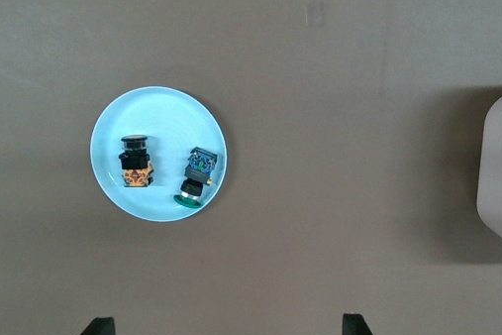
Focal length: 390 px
<question>Give the pixel coordinates of a blue plate.</question>
<answer>[159, 101]</answer>
